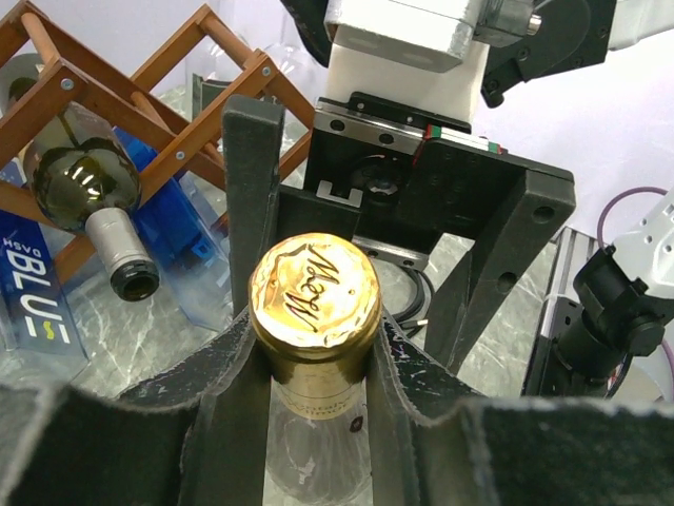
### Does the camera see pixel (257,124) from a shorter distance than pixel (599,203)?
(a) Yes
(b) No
a

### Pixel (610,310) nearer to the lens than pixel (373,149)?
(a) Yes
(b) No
b

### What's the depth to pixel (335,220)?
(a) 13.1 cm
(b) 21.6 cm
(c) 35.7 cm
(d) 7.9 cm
b

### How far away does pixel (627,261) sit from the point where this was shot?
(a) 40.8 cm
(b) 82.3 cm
a

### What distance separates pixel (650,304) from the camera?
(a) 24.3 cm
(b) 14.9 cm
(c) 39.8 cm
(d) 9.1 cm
c

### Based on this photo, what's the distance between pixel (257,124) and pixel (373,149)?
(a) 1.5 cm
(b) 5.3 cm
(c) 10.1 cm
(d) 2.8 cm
b

